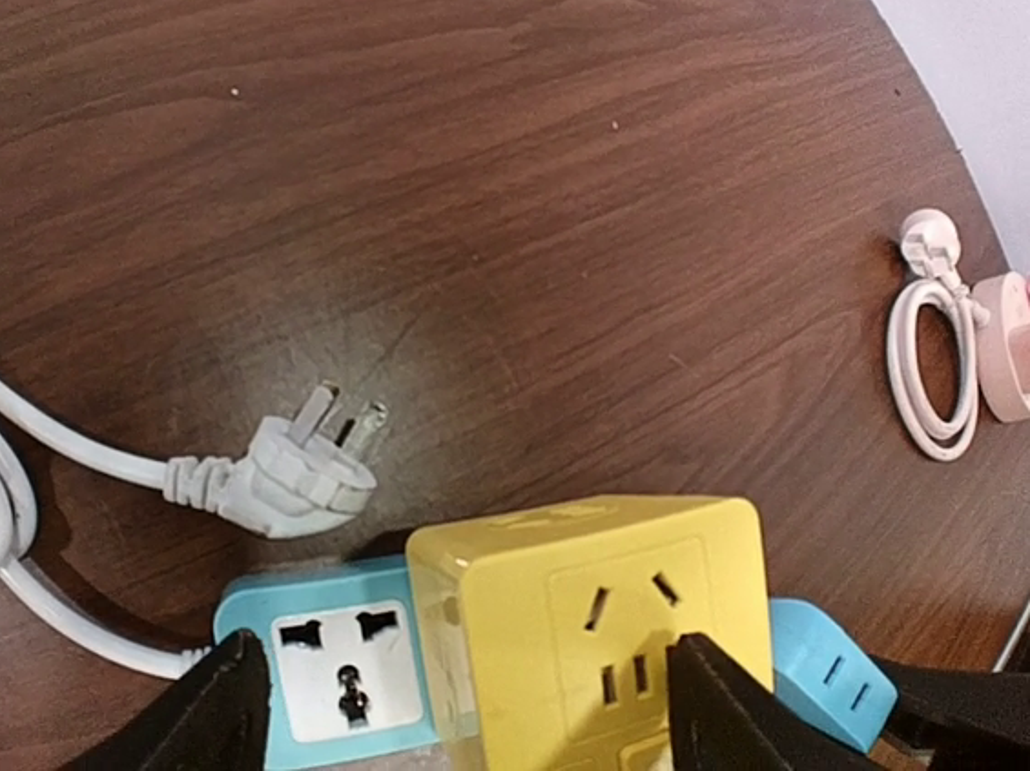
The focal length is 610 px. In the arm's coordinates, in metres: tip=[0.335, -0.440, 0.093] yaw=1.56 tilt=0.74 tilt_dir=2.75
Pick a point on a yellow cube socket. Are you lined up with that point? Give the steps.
Yellow cube socket: at (549, 607)
Going straight down, the gripper lands at: (469, 669)
Gap right in the picture ≈ 0.010 m
Gap up in the picture ≈ 0.011 m
Picture right, in the arm's axes = (cos(yaw), sin(yaw)) = (cos(1.56), sin(1.56)) = (0.011, 1.000)
Picture up, in the arm's axes = (-sin(yaw), cos(yaw)) = (-1.000, 0.011)
Move = gap right * picture right + gap up * picture up = 0.010 * (0.011, 1.000) + 0.011 * (-1.000, 0.011) = (-0.011, 0.010) m
Target = tip + move = (0.335, -0.440) + (-0.011, 0.010) = (0.324, -0.430) m
Distance to move = sqrt((-0.011)^2 + 0.010^2) = 0.015 m
Lined up (within 0.02 m)? 0.015 < 0.02, so yes
